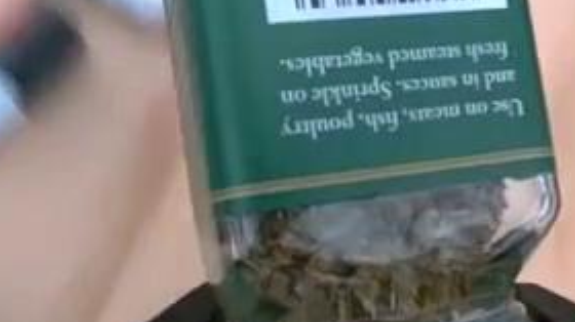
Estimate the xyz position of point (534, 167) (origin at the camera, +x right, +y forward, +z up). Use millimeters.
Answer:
(31, 83, -1)

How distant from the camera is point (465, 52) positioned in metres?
0.083

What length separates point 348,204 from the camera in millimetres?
78

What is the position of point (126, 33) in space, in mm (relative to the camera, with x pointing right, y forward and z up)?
(-44, 188, 35)

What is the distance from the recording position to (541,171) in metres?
0.083

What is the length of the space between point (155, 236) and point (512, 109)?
11.6 cm

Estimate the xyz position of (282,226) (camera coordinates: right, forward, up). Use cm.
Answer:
(-0.1, 7.7, -0.8)

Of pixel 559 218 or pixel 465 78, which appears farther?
pixel 559 218

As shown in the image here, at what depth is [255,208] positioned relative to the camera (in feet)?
0.254

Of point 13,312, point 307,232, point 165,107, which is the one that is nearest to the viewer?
point 307,232

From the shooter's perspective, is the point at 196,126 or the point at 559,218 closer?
the point at 196,126

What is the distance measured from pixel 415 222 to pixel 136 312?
11.1cm

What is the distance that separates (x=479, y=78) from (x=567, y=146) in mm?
144

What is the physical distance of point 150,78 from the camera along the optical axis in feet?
0.612

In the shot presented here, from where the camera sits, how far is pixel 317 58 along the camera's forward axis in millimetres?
80

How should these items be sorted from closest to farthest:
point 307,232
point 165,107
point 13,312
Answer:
point 307,232
point 13,312
point 165,107

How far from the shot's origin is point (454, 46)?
83 mm

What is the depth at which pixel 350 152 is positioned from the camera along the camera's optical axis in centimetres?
7.9

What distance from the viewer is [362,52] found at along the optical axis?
8.0 centimetres

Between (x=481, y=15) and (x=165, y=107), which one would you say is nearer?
(x=481, y=15)

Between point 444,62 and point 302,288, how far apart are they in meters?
0.033

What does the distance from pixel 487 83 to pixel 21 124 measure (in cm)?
13.3

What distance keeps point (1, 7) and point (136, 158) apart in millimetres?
54
